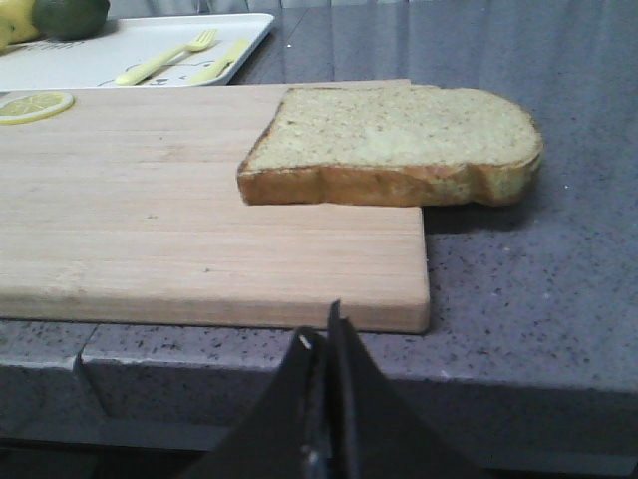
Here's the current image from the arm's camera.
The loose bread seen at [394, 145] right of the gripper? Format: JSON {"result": true}
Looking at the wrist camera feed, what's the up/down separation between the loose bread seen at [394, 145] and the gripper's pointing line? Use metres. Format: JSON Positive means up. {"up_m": 0.024}
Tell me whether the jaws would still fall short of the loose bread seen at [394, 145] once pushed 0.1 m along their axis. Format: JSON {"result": true}
